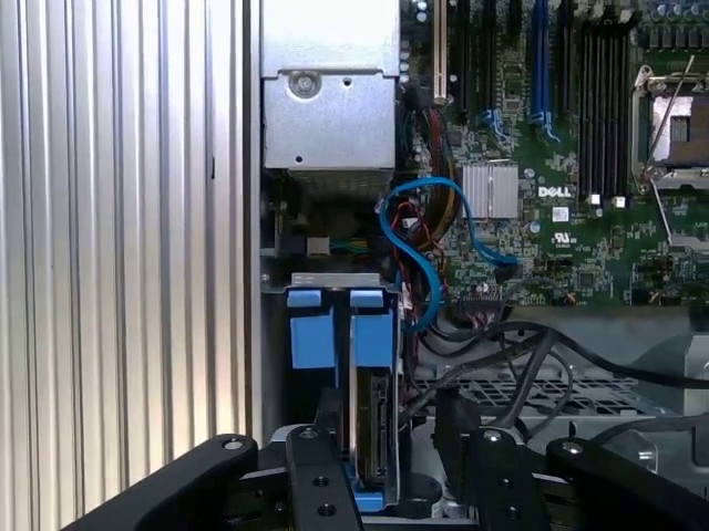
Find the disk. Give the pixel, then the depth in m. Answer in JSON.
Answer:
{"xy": [374, 433], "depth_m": 0.226}

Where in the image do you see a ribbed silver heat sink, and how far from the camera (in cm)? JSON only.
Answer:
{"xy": [490, 190], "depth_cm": 34.7}

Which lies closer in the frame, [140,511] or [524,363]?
[140,511]

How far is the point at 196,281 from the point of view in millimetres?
368

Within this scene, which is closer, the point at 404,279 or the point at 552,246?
the point at 404,279

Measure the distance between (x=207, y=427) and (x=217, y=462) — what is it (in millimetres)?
296

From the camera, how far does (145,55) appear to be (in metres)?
0.363

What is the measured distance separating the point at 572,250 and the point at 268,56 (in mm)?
278

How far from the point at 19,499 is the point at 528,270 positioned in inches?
18.48

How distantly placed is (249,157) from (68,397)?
30.0cm

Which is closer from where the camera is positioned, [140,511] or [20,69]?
[140,511]

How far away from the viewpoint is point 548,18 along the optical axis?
344 millimetres

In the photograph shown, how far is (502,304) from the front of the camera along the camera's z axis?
1.147ft

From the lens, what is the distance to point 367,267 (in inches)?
11.88

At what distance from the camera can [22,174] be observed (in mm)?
366

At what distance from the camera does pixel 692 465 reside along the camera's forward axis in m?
0.279

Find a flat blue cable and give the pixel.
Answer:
(433, 282)

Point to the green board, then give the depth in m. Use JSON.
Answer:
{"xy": [576, 221], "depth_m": 0.354}

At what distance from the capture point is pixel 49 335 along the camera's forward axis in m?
0.369

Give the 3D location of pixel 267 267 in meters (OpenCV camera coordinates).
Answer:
(-0.044, -0.002, 0.226)

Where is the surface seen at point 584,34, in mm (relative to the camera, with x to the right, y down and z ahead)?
(183, -188, 345)
